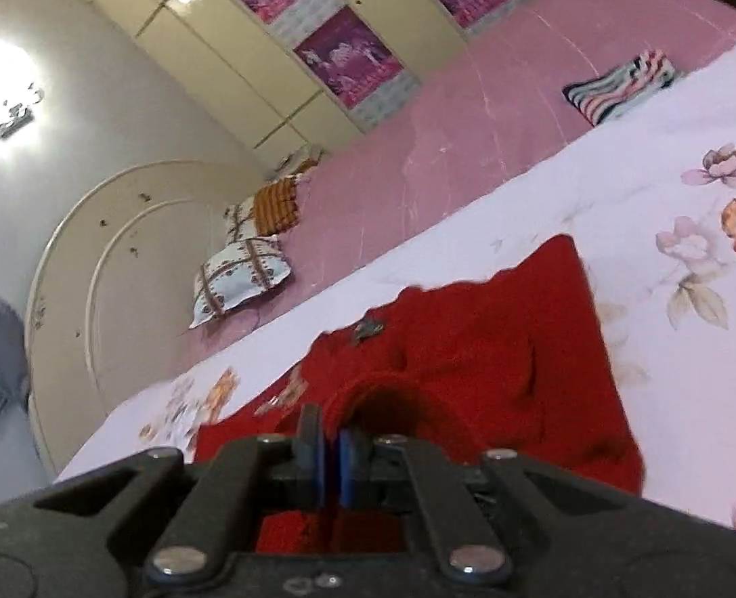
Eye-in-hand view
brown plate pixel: not in this picture
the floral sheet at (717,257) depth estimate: 26 cm
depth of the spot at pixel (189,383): 72 cm
